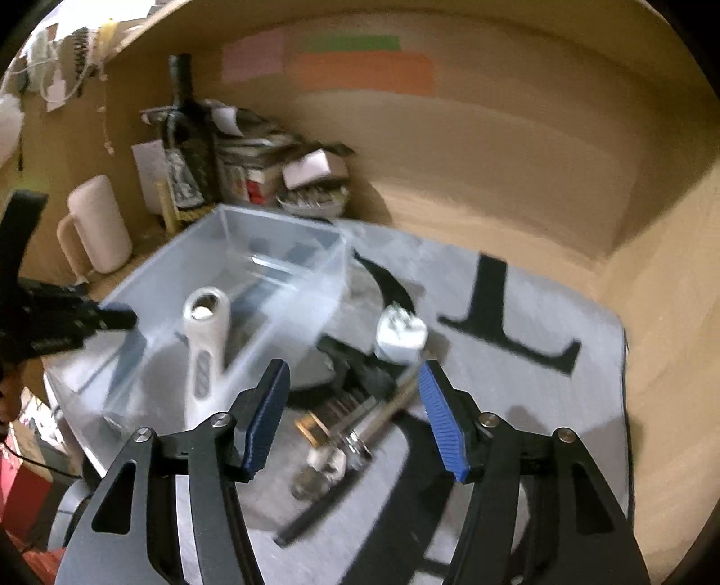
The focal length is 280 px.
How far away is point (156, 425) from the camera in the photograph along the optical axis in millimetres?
170

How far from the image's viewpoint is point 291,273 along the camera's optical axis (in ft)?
0.99

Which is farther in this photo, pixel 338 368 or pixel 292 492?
pixel 338 368

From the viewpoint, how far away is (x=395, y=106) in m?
0.32

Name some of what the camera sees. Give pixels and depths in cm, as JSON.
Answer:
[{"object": "white plug", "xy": [398, 335], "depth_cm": 22.1}]

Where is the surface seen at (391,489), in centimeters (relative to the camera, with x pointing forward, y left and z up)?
(15.4, -2.6, -12.7)

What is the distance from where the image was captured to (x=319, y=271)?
0.20m

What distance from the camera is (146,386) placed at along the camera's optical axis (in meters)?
0.19

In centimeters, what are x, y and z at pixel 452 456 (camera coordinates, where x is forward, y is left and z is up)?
(6.9, -2.9, -4.7)

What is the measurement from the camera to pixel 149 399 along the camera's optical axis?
185 millimetres

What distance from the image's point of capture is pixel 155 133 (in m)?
0.35

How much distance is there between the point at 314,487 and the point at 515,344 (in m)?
0.23

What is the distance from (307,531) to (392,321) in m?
0.17

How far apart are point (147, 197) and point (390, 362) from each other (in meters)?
0.51

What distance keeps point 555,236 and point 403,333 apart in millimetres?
300

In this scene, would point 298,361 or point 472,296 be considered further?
point 472,296

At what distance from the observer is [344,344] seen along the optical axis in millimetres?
245

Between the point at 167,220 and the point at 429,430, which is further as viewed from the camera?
the point at 167,220
